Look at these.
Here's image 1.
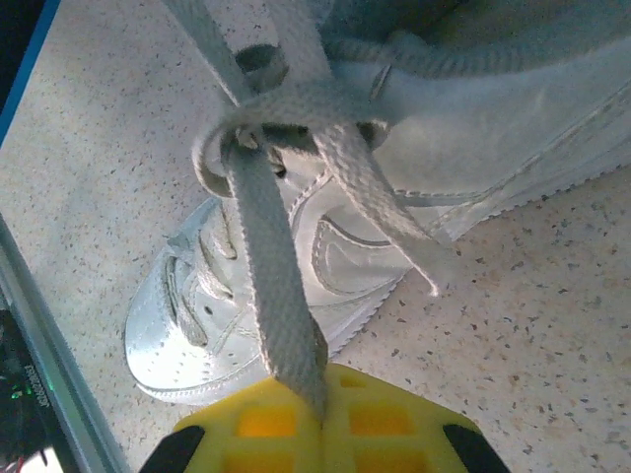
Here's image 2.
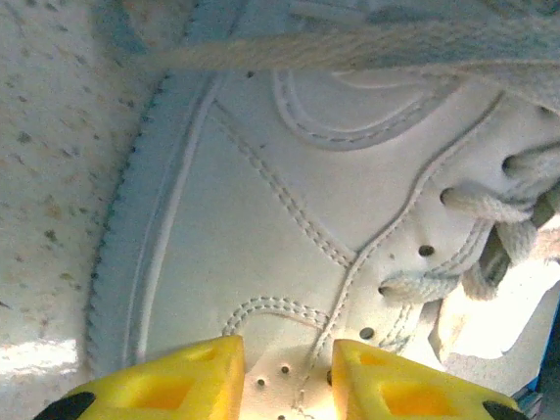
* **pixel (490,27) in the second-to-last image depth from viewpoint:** 15.3 centimeters
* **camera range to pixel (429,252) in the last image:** 9.3 centimeters
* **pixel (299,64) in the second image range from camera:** 8.1 centimeters
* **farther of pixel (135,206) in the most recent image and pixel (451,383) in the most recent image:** pixel (135,206) in the most recent image
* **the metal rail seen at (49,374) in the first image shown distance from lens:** 31.6 centimeters
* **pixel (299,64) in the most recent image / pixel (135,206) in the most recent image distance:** 5.5 centimeters
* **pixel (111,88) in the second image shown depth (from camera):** 10.7 centimeters
